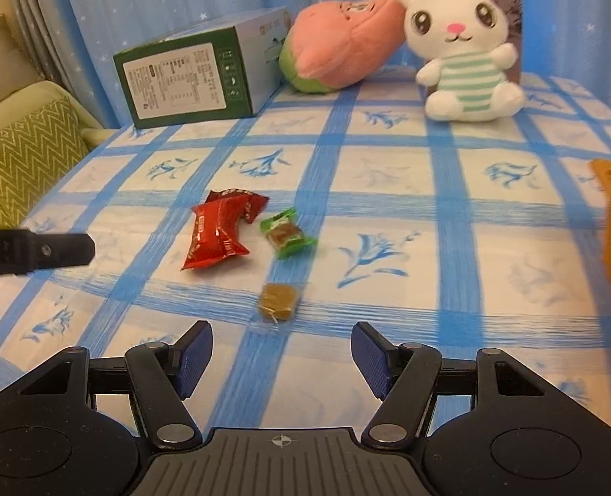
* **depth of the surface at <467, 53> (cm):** 32.6
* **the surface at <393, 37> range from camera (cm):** 42.3
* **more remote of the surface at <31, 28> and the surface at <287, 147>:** surface at <31, 28>
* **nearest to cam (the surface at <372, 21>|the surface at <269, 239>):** surface at <269, 239>
